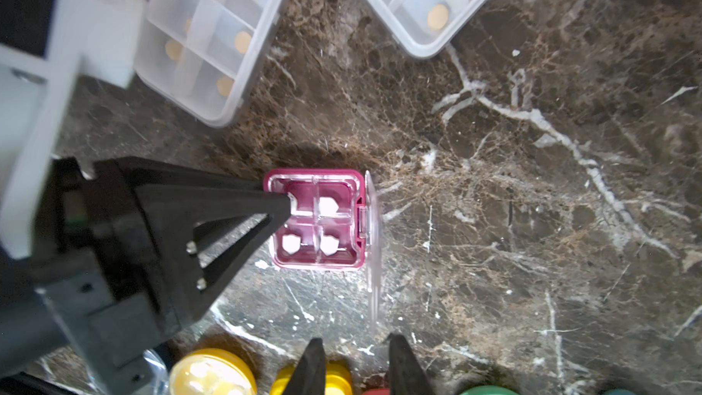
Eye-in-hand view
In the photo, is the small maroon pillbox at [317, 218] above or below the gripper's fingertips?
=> Above.
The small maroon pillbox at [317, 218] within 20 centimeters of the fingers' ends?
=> Yes.
